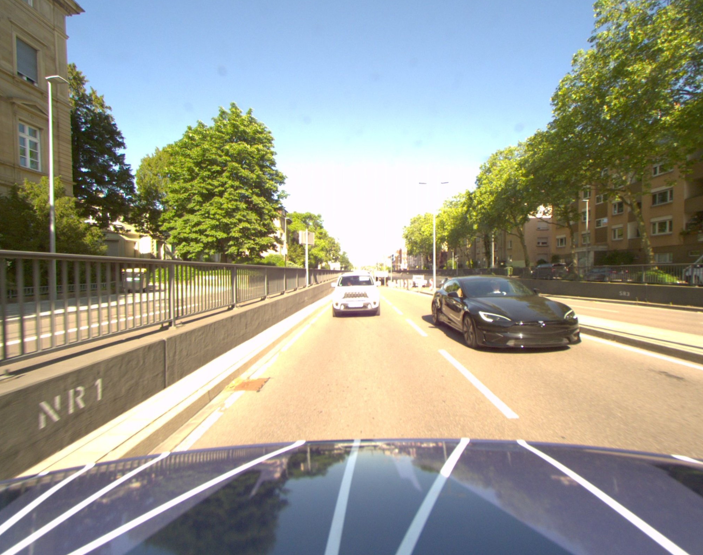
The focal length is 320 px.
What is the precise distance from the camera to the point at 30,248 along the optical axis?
13212 mm

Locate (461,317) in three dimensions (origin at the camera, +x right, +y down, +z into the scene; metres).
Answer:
(2.37, 0.86, 6.85)

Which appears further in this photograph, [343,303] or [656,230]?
[656,230]

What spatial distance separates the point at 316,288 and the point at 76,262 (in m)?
10.9

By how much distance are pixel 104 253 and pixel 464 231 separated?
51336mm

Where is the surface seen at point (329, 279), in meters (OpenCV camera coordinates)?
(-1.96, 0.19, 28.51)

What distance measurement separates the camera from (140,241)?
40.1m

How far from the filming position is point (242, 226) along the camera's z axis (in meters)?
23.4

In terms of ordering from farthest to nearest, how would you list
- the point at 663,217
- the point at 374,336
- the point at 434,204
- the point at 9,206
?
the point at 663,217 → the point at 434,204 → the point at 9,206 → the point at 374,336

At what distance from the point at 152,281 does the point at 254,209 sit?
25.7 m

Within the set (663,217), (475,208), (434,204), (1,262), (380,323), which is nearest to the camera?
(380,323)

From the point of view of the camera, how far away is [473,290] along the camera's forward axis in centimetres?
820

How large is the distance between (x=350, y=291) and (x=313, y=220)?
196ft

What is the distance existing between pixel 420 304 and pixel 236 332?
12.4 m

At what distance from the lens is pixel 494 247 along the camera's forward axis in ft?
217

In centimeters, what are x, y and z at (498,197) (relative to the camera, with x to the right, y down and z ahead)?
(1706, -923, 3659)

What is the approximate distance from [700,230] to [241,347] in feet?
119

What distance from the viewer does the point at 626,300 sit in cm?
1671

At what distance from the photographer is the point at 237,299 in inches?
294

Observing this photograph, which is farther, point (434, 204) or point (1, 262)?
point (434, 204)

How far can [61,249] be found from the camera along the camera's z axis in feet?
45.2

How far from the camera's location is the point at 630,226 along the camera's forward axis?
32.2 m

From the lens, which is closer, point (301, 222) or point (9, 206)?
point (9, 206)
